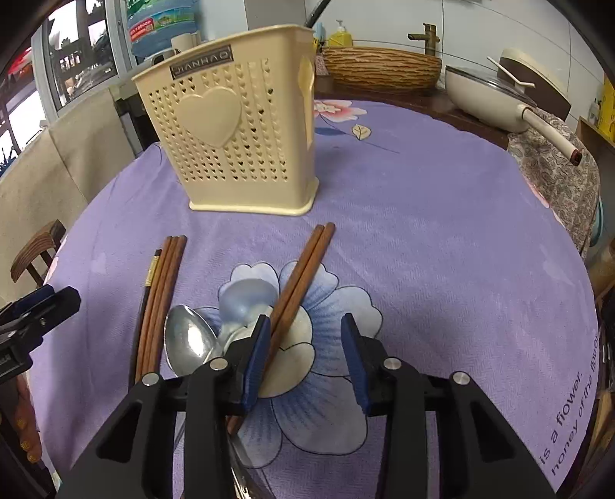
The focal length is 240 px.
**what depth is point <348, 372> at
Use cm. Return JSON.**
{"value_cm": 11.9}

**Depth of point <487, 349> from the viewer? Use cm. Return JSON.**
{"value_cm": 10.7}

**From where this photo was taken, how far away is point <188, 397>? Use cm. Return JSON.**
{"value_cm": 5.7}

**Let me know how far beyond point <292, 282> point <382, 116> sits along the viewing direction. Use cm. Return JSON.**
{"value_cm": 19.9}

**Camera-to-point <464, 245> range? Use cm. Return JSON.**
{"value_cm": 16.0}

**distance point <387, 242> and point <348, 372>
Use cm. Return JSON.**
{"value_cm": 10.1}

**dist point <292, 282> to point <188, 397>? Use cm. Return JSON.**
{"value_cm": 10.6}

